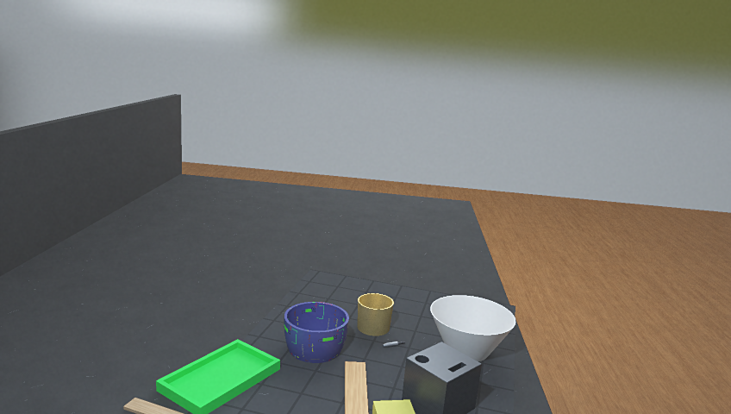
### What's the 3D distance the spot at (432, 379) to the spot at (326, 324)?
254 millimeters

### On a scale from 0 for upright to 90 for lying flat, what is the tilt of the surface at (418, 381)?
0 deg

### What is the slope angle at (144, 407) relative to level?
0 deg

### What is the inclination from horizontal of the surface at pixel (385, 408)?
0 deg

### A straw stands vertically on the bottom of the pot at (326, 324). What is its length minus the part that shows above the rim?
50 millimeters

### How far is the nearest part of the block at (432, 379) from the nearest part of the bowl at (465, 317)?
53 millimeters

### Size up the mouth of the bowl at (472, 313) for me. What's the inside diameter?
133 millimeters

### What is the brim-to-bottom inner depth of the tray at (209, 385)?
9 millimeters

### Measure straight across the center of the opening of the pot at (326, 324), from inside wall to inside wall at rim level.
93 millimeters

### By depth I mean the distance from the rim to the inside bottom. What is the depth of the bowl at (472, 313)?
60 millimeters

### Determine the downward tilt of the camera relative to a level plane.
16 deg

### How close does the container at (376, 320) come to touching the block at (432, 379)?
151 millimeters

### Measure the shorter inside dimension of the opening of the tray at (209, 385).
76 millimeters

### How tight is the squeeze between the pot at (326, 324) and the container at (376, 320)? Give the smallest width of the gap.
44 millimeters

